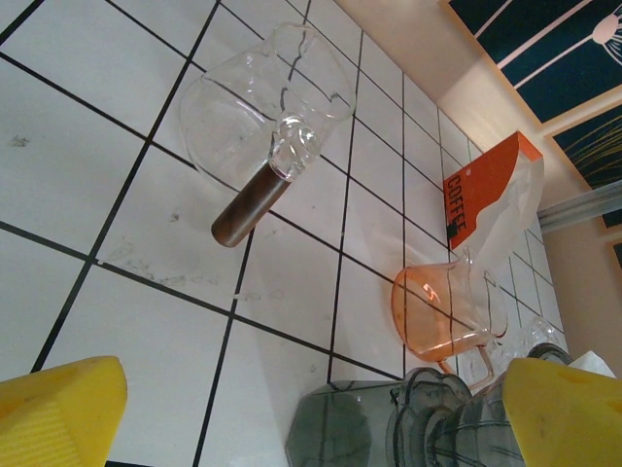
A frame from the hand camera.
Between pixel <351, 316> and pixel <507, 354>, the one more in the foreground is pixel <351, 316>.
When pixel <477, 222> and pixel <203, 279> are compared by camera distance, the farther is pixel <477, 222>.
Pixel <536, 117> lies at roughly 69.3 cm from the camera.
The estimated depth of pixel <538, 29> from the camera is 56.7 cm.
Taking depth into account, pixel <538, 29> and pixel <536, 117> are 17.1 cm apart.
